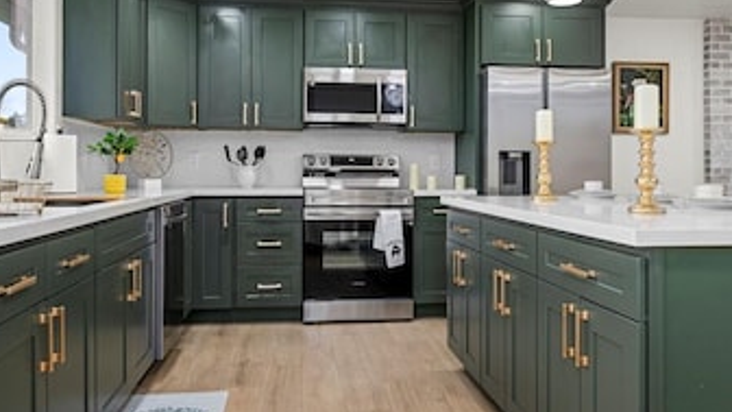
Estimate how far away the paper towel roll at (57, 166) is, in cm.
288.1
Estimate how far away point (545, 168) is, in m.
2.986
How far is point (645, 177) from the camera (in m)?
2.029
